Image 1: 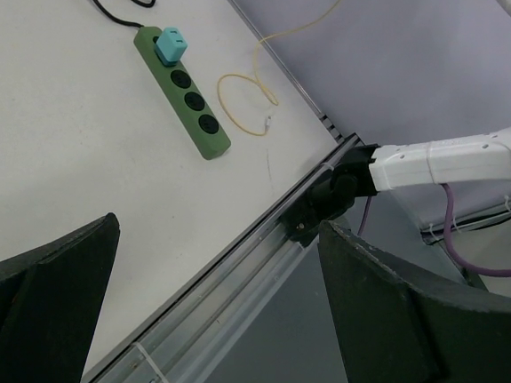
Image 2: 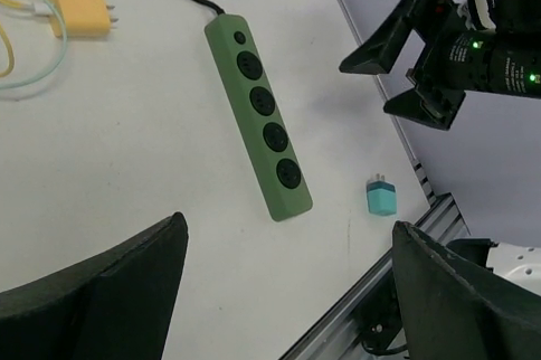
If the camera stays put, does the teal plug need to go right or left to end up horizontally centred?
left
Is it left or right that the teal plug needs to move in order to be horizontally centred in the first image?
right
